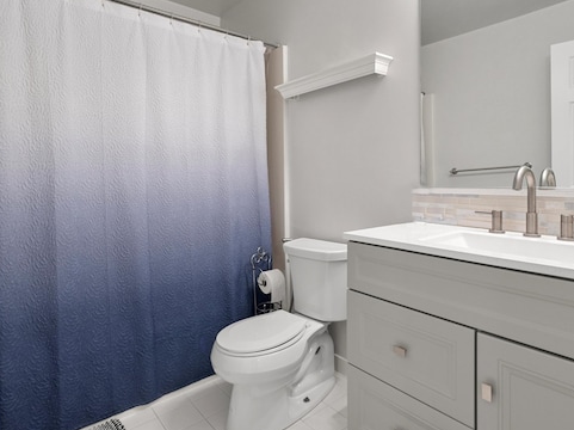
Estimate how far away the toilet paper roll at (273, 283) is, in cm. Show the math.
Opposite edges: (273, 269), (273, 302)
Physical size ≈ 19.4 cm
Apparent size = 302 - 269 = 33 px
Focal length ≈ 350 px
Distance = focal length × physical size / apparent size = 350 × 19.4 / 33 = 205.8 cm
